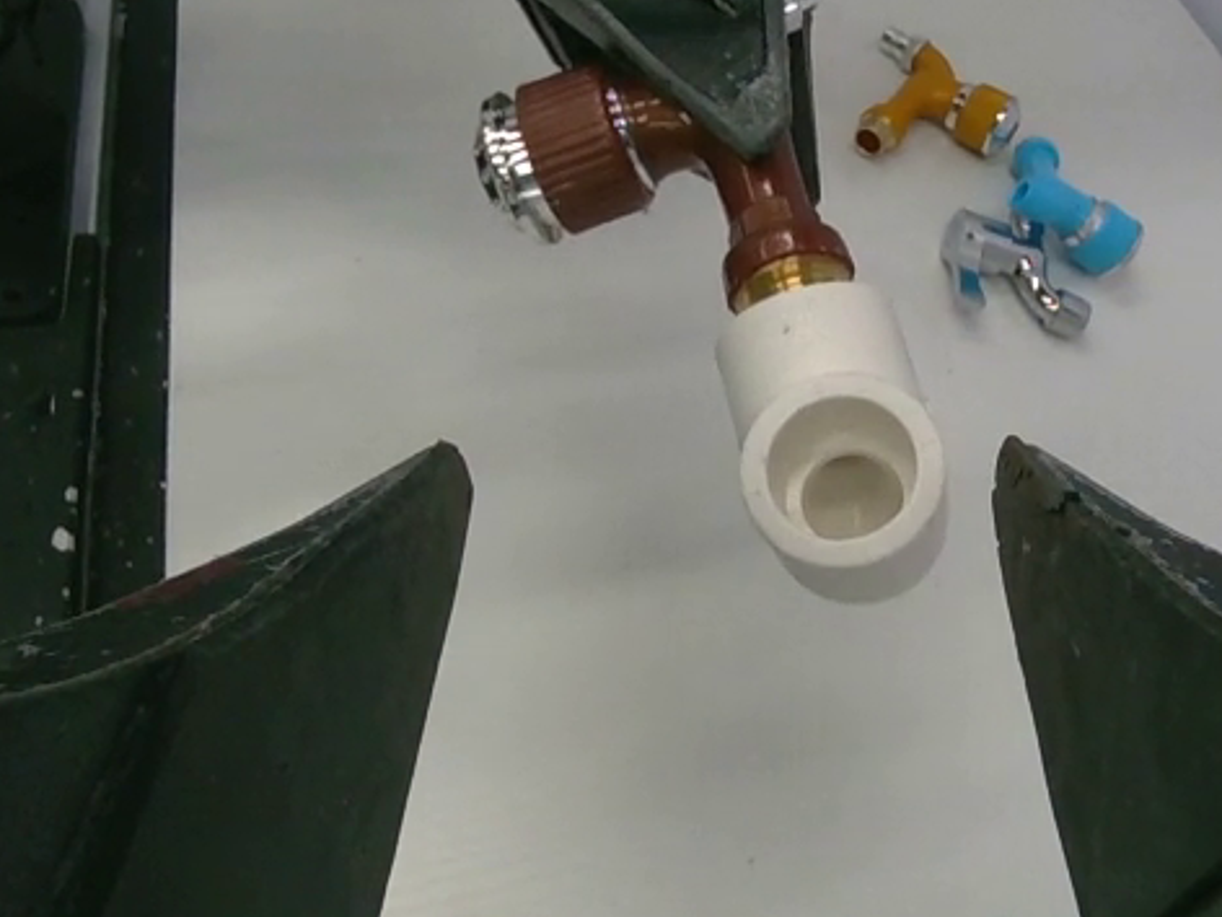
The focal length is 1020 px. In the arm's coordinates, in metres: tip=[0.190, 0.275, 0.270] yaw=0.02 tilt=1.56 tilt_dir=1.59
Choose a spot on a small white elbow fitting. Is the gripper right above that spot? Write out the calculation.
Small white elbow fitting: at (842, 446)
Going straight down, the gripper lands at: (538, 859)
Error right in the image ≈ 0.024 m
Error up in the image ≈ 0.020 m
Image right, in the arm's axes = (cos(yaw), sin(yaw)) = (cos(0.02), sin(0.02)) = (1.000, 0.020)
Image up, in the arm's axes = (-sin(yaw), cos(yaw)) = (-0.020, 1.000)
Move = error right × image right + error up × image up = 0.024 × (1.000, 0.020) + 0.020 × (-0.020, 1.000) = (0.024, 0.020) m
Goal = tip + move = (0.190, 0.275) + (0.024, 0.020) = (0.214, 0.295) m
Distance to move = √(0.024² + 0.020²) = 0.031 m
Lined up (within 0.02 m)? 0.031 ≥ 0.02, so no
